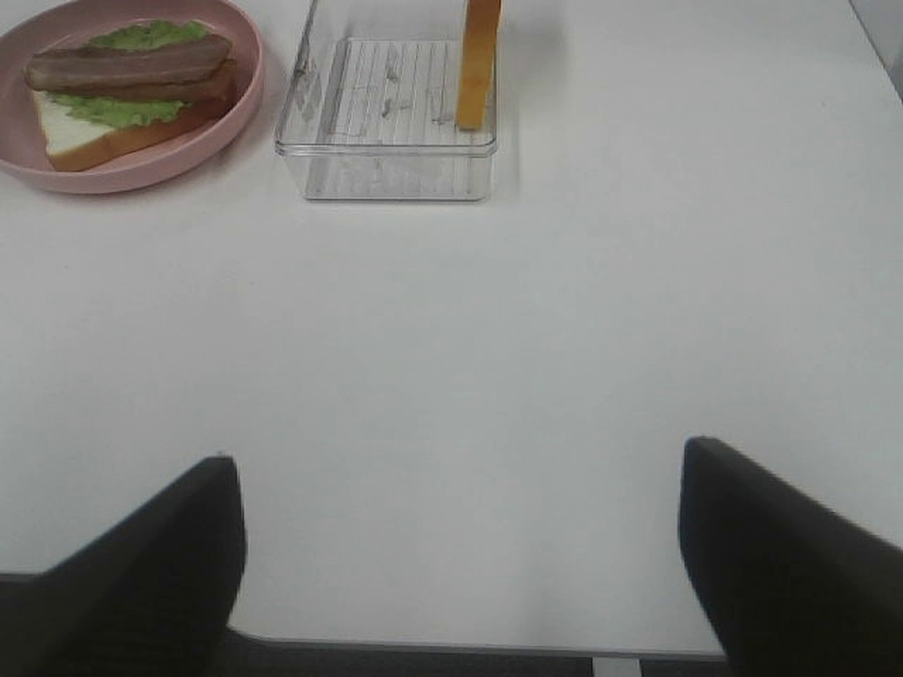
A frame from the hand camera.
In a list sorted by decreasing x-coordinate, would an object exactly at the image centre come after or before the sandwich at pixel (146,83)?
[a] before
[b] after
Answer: [a] before
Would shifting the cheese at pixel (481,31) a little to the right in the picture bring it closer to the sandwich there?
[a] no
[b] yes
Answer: [a] no
